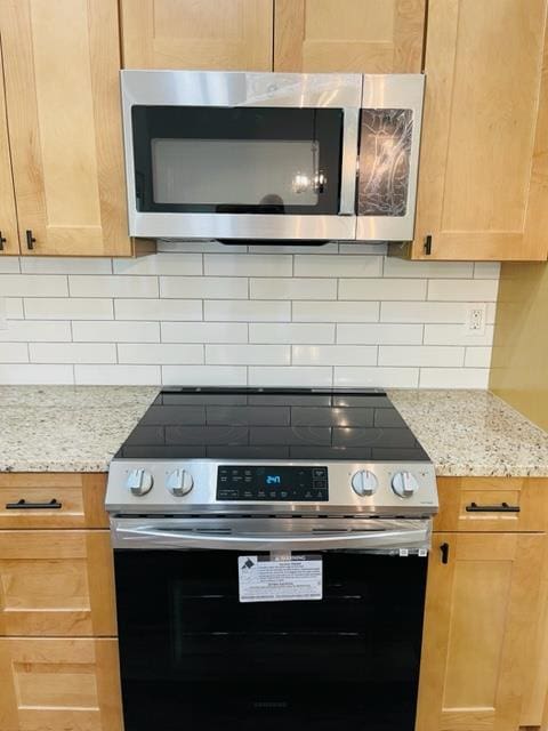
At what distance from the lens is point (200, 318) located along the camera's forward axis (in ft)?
5.98

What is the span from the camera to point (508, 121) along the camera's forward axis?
4.56 feet

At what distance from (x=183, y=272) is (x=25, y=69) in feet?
2.40

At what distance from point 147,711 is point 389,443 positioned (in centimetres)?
98

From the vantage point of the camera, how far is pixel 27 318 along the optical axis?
182 cm

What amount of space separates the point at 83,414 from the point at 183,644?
738 mm

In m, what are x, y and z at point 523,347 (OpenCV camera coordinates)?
(0.81, -0.06, 1.61)

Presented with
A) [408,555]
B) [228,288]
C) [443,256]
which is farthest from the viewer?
[228,288]

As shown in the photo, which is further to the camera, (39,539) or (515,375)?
(515,375)

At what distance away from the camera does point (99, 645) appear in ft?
4.47

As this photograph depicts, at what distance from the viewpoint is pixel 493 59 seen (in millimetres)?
1360

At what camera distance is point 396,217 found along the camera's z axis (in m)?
1.42

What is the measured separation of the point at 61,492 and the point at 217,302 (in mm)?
842

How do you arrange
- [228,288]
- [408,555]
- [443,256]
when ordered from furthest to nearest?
[228,288]
[443,256]
[408,555]

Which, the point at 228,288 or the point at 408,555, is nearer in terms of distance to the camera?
the point at 408,555

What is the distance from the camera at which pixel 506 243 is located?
1463mm

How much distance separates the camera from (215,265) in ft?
5.86

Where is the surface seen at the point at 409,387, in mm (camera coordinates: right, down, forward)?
(513, 84, 1879)

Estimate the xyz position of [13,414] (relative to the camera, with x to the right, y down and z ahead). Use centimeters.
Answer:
(-83, 15, 158)

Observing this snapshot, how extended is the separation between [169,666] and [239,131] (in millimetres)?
1443

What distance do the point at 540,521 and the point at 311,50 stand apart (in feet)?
4.60

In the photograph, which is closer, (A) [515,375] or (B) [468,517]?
(B) [468,517]

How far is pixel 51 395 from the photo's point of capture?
176cm
